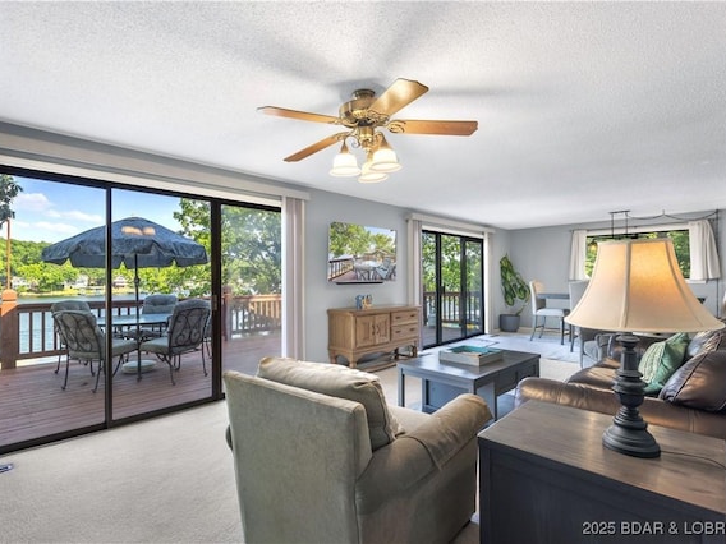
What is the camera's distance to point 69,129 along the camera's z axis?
2.63 m

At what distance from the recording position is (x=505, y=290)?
325 inches

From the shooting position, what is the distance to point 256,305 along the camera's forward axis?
4.10 metres

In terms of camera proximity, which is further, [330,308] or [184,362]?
[330,308]

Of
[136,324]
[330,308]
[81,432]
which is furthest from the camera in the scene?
[330,308]

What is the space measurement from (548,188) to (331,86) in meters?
3.41

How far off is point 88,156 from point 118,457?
2163mm

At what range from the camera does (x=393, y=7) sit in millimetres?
1463

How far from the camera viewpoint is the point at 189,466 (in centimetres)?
240

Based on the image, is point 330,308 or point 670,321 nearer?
point 670,321

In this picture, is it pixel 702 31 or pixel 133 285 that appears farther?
pixel 133 285

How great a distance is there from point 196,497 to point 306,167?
276 cm

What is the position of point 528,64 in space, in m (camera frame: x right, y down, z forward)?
(0.82, -1.03, 1.89)

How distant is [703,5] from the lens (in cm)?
149

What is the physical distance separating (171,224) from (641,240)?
138 inches

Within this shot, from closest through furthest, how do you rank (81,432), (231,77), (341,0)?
(341,0) < (231,77) < (81,432)

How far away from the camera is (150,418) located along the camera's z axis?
3228mm

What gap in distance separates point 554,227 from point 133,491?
26.5 ft

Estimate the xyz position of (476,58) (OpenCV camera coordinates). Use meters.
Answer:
(0.54, -1.02, 1.82)

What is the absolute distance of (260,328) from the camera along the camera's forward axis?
414cm

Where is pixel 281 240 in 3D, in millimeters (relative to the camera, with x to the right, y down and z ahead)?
(-912, -351, 4215)

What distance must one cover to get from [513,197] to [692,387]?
148 inches

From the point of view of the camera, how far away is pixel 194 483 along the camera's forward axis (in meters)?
2.21
